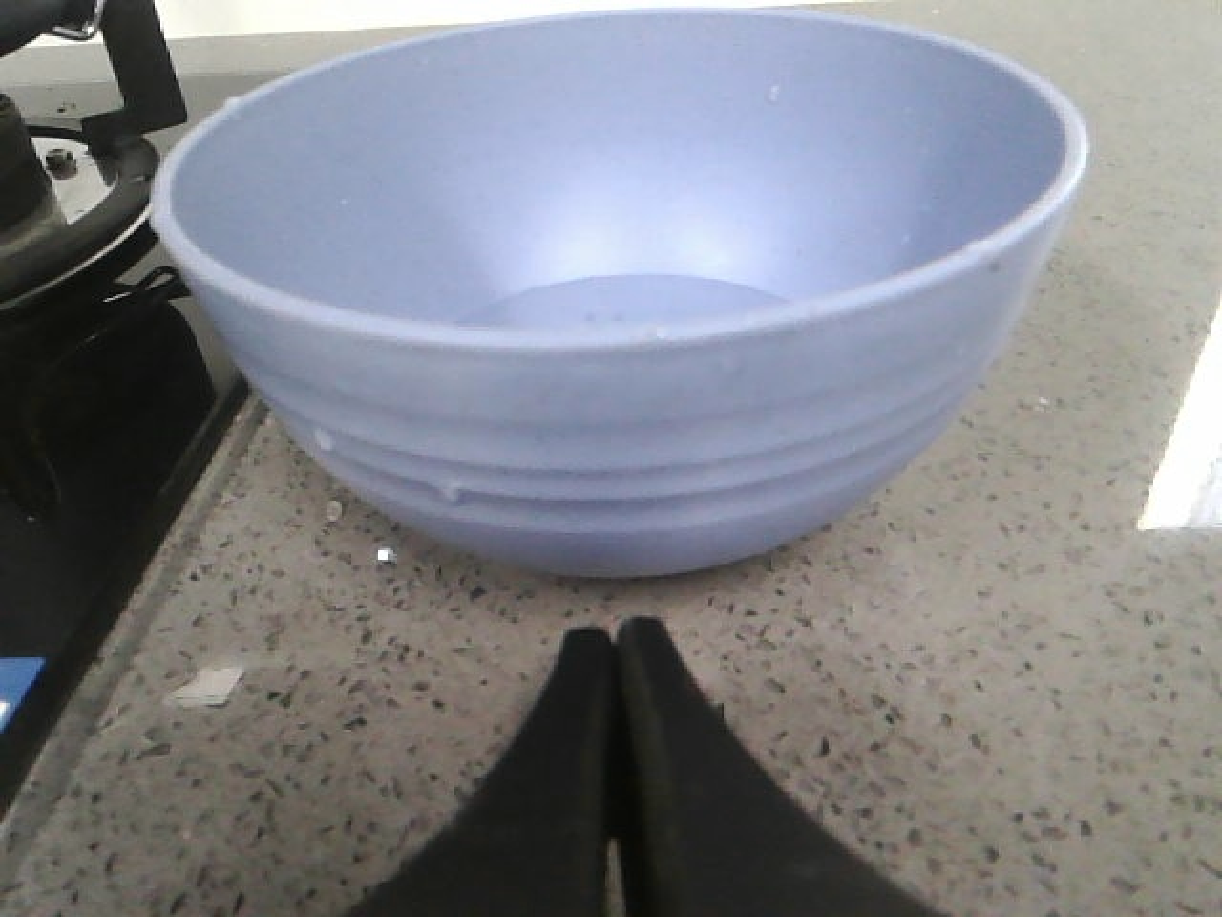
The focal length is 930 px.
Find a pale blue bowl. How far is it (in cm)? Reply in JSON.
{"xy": [631, 289], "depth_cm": 23.8}
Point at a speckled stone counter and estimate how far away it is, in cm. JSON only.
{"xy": [953, 705], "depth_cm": 15.0}
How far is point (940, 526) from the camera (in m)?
0.183
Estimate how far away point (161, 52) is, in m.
0.339
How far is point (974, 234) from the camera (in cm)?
17.0
